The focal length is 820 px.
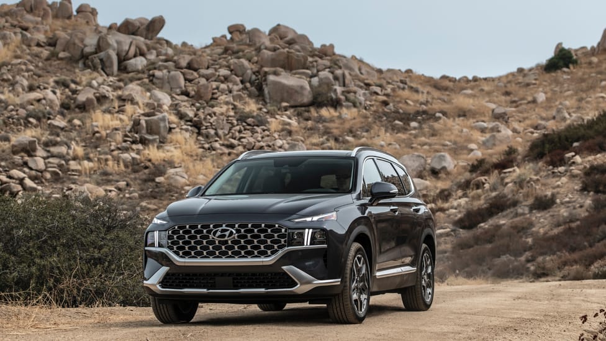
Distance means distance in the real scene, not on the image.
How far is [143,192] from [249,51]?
19.3 metres

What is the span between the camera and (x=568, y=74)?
5503cm

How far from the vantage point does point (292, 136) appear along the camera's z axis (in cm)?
3844

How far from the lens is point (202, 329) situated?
7.65 m

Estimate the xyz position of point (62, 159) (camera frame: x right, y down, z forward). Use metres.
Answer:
(-9.26, -0.43, 31.44)

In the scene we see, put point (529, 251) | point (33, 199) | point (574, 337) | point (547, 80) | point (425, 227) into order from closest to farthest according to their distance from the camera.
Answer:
1. point (574, 337)
2. point (425, 227)
3. point (33, 199)
4. point (529, 251)
5. point (547, 80)

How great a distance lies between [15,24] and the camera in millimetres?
45875

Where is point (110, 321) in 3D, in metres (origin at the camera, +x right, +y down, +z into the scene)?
(-2.20, 1.72, 9.34)

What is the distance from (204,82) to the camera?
4216cm

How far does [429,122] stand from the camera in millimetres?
42219

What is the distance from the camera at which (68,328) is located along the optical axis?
8.34 metres

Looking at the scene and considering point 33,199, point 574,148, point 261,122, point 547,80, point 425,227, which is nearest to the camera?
point 425,227

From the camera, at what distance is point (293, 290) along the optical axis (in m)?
7.52

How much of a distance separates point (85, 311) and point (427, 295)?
14.4 feet

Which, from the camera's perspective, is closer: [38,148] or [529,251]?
[529,251]

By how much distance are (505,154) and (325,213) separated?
89.9ft

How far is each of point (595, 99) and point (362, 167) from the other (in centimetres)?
3982

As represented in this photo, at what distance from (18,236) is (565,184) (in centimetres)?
2130

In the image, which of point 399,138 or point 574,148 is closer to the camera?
point 574,148

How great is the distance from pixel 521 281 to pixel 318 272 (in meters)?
15.1

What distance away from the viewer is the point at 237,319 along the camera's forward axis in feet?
30.2

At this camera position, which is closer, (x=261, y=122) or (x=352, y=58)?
(x=261, y=122)

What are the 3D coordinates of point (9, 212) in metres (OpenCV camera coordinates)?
(-4.37, 0.62, 12.17)
